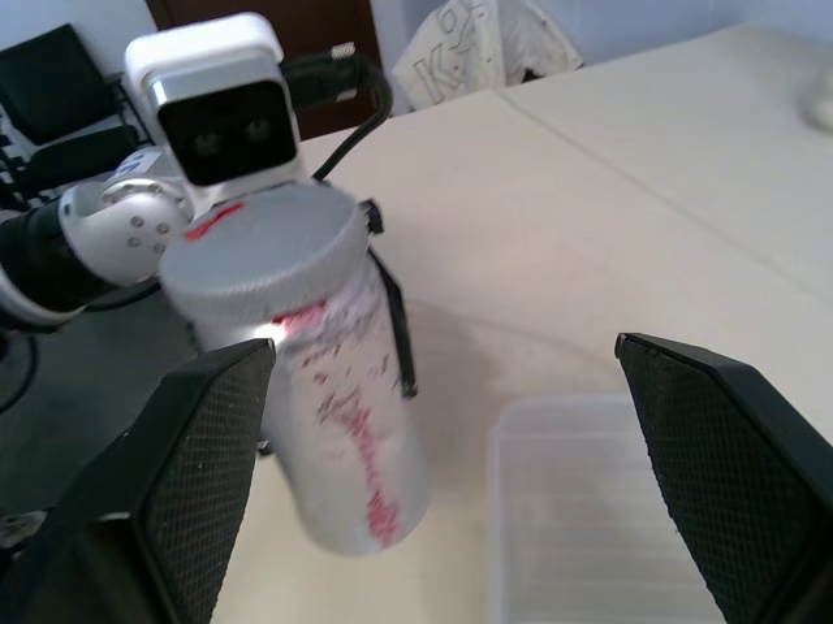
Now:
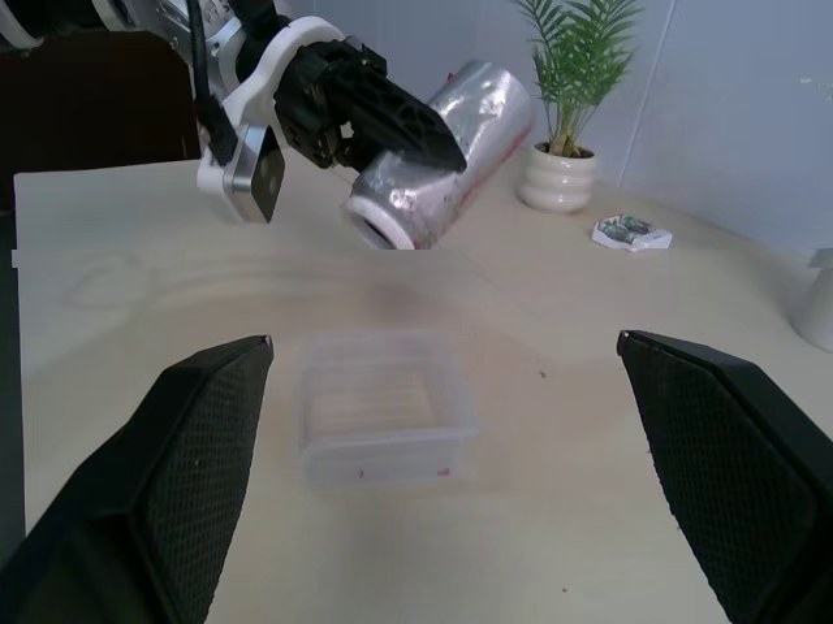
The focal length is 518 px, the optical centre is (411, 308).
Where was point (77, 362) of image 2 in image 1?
hidden
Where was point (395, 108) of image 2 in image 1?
moved
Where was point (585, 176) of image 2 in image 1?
out of view
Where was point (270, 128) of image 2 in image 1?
moved
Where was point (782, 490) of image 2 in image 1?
on the gripper
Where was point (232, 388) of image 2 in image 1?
on the gripper
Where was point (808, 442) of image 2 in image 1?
on the gripper
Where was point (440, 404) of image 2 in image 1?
hidden
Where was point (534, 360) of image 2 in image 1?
out of view
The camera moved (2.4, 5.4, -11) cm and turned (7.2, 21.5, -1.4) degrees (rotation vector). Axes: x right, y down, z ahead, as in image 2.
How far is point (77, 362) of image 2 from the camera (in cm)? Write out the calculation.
Match in image 1: hidden, so can't triangulate
Depth ≈ 37.3 cm
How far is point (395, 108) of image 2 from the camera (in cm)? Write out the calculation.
Match in image 1: it moved, so can't triangulate
Depth ≈ 25.5 cm
